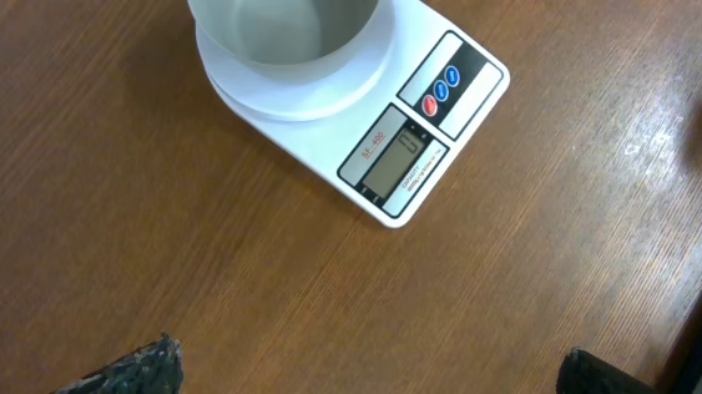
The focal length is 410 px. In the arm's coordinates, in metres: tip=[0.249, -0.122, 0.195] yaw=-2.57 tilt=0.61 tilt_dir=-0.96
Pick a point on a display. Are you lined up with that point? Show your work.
Display: pixel (407, 147)
Spot straight below the gripper: (381, 312)
Gap right in the image ≈ 0.018 m
Gap up in the image ≈ 0.120 m
Image right, in the arm's axes = (cos(yaw), sin(yaw)) = (cos(-2.57), sin(-2.57)) = (-0.841, -0.541)
Image up, in the arm's axes = (-sin(yaw), cos(yaw)) = (0.541, -0.841)
Move = gap right * image right + gap up * image up = 0.018 * (-0.841, -0.541) + 0.120 * (0.541, -0.841) = (0.050, -0.111) m
Goal = tip + move = (0.249, -0.122) + (0.050, -0.111) = (0.299, -0.233) m
Length of the move = sqrt(0.050^2 + (-0.111)^2) = 0.122 m
Lined up (within 0.02 m)? 0.122 >= 0.02, so no
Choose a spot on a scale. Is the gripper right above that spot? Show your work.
Scale: pixel (377, 124)
Spot straight below the gripper: (381, 312)
Gap right in the image ≈ -0.004 m
Gap up in the image ≈ 0.137 m
Image right, in the arm's axes = (cos(yaw), sin(yaw)) = (cos(-2.57), sin(-2.57)) = (-0.841, -0.541)
Image up, in the arm's axes = (-sin(yaw), cos(yaw)) = (0.541, -0.841)
Move = gap right * image right + gap up * image up = -0.004 * (-0.841, -0.541) + 0.137 * (0.541, -0.841) = (0.077, -0.113) m
Goal = tip + move = (0.249, -0.122) + (0.077, -0.113) = (0.326, -0.235) m
Length of the move = sqrt(0.077^2 + (-0.113)^2) = 0.137 m
Lined up (within 0.02 m)? 0.137 >= 0.02, so no
